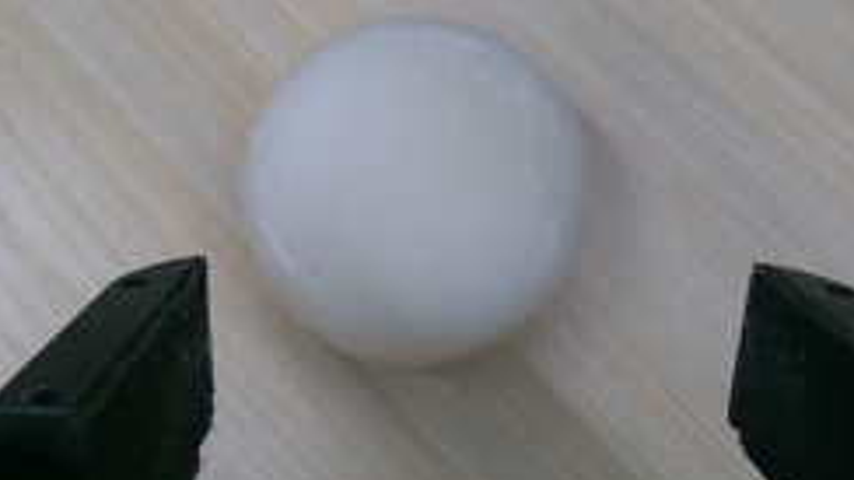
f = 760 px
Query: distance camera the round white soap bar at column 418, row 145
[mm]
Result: ~135 mm
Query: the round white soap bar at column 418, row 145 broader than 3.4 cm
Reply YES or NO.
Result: YES
